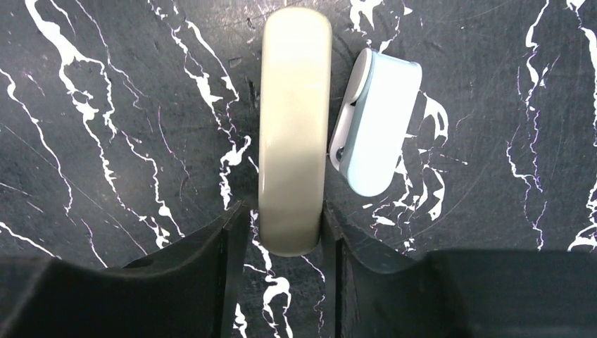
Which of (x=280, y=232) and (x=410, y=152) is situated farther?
(x=410, y=152)

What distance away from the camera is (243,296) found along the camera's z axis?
215mm

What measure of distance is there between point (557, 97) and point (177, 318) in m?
0.213

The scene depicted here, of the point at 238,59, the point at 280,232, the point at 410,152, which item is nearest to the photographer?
the point at 280,232

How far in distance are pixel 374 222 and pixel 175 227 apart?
12.6 cm

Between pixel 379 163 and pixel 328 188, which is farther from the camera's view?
pixel 328 188

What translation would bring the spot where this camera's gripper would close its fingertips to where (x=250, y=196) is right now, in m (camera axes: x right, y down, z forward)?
(-0.021, -0.003, 0.036)

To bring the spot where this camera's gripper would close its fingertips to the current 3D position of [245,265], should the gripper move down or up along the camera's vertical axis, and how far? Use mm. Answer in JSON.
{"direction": "down", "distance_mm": 45}

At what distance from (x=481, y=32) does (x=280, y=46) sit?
0.109 meters

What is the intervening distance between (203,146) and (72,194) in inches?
3.37

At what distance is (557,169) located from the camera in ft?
0.611

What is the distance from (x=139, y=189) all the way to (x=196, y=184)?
0.034 metres

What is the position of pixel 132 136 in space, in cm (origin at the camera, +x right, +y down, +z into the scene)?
(-9.2, -1.9, 16.8)

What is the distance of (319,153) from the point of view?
126 mm

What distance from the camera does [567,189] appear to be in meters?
0.192

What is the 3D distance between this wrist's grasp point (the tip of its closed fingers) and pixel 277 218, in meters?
0.018

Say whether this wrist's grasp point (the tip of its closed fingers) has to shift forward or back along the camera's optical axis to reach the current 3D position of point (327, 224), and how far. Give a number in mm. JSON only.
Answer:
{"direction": "back", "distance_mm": 33}

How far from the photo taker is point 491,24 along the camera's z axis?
6.04 inches

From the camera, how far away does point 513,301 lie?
3.1 cm

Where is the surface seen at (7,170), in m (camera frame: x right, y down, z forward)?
(-0.166, -0.001, 0.172)

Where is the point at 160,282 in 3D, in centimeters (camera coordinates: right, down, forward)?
(-2.4, 1.9, 5.3)

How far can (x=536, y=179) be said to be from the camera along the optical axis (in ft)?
0.618

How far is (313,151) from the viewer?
0.126 meters

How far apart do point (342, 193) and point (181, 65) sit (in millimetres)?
114

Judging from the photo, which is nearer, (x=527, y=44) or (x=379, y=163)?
(x=379, y=163)

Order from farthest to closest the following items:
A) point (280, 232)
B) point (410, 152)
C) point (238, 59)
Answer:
point (410, 152), point (238, 59), point (280, 232)

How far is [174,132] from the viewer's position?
16.8 cm
